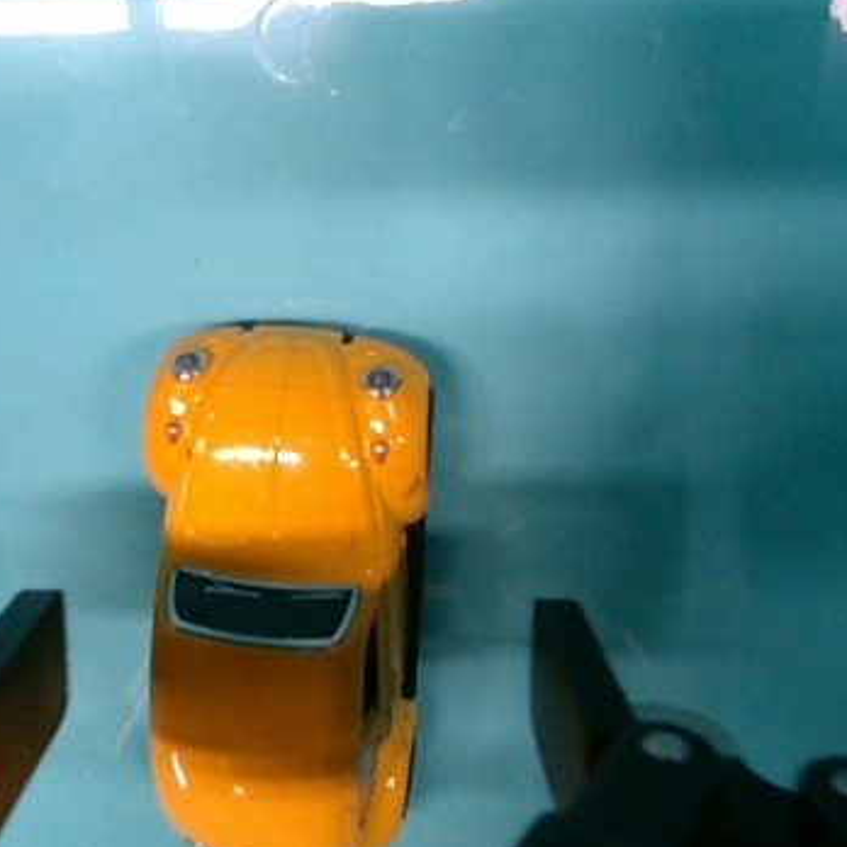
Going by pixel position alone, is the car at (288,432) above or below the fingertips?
above
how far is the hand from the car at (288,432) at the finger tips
1.8 inches
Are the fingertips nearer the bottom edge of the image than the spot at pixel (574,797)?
no
